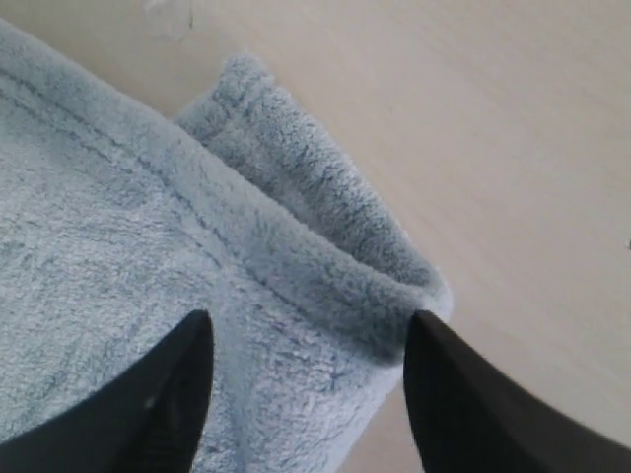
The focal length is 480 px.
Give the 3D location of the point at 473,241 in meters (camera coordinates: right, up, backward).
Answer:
(0.051, -0.008, -0.154)

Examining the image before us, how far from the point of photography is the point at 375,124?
0.167m

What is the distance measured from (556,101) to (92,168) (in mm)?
163

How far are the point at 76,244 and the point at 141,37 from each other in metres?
0.082

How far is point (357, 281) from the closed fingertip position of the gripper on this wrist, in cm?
3.2

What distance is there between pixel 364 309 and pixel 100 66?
5.43 inches

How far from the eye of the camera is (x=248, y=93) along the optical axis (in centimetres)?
17.5

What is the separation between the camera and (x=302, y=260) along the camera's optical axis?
0.152 m

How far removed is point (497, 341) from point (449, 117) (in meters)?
0.073

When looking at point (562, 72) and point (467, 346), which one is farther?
point (562, 72)

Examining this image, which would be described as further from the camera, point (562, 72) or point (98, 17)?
point (98, 17)

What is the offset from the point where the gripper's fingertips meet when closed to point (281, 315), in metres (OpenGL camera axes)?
(-0.010, 0.000, -0.033)

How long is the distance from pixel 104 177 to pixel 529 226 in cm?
14.8

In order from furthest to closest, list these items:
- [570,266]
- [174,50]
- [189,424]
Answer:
[174,50], [570,266], [189,424]

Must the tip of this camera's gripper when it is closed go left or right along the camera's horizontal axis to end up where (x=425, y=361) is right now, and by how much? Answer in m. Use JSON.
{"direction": "right", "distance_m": 0.024}

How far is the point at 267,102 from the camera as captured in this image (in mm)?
173

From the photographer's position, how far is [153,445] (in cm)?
7.6

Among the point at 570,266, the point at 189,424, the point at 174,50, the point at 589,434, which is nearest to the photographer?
the point at 589,434

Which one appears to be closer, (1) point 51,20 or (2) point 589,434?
(2) point 589,434

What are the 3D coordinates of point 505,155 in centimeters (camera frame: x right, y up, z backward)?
(6.2, 1.9, -15.7)

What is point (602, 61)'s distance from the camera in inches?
6.19

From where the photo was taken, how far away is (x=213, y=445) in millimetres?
152

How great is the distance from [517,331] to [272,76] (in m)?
0.117

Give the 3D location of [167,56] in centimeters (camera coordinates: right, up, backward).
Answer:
(-5.6, 6.0, -18.5)

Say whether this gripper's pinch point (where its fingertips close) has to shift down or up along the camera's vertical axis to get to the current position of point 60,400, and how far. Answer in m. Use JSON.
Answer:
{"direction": "down", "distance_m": 0.030}

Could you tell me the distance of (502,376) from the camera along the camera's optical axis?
89 mm

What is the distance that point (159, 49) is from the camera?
18.6cm
